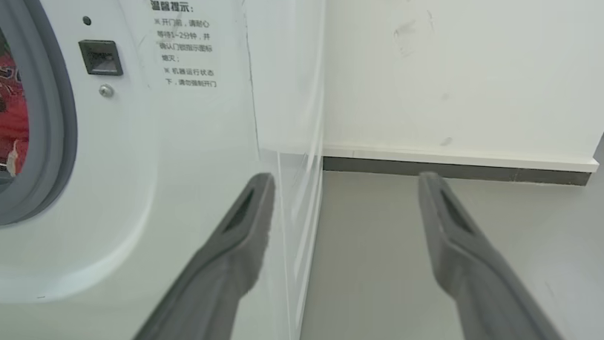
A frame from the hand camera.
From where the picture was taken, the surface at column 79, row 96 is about 10.3 inches away.
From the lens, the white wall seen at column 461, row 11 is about 27.6 inches away.
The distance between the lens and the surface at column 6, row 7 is 9.0 inches.
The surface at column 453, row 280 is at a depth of 3.2 inches.
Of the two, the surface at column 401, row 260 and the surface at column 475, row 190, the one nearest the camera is the surface at column 401, row 260.
